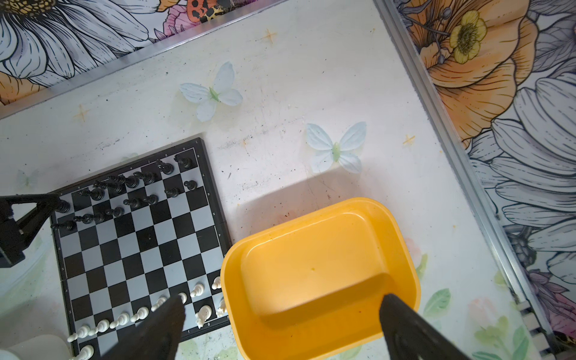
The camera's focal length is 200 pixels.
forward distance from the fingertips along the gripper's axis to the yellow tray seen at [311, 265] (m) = 0.18
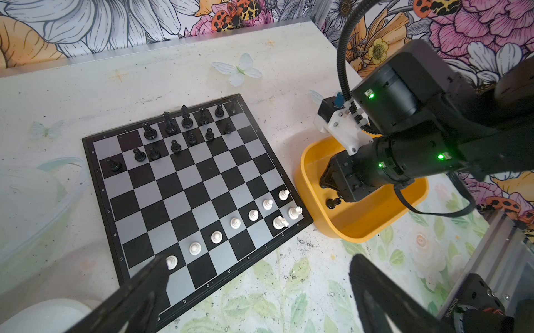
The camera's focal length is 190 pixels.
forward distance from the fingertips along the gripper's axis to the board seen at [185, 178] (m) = 0.20
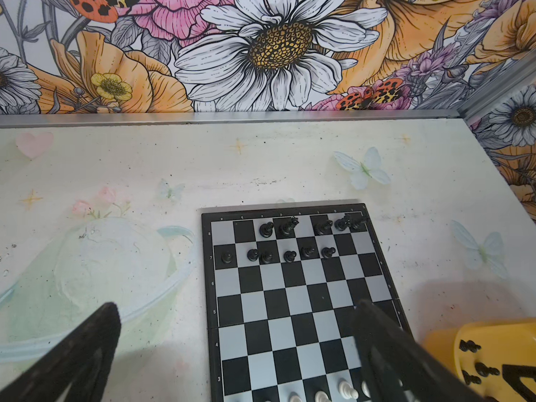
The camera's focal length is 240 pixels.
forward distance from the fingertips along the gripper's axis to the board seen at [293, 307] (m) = 0.16
